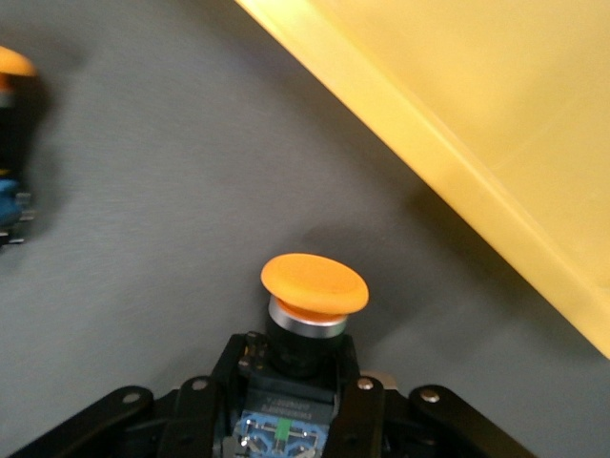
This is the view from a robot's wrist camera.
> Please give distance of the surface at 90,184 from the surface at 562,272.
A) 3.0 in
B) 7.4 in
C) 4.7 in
B)
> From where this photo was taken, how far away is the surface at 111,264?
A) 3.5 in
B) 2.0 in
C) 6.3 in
C)
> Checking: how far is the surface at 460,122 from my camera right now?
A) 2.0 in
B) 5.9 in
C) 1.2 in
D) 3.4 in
B)
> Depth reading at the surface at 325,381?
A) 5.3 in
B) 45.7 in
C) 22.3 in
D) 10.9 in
A)
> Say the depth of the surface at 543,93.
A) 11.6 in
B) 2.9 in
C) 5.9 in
C)
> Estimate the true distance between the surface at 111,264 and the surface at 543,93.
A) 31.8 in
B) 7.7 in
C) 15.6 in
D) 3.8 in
B)
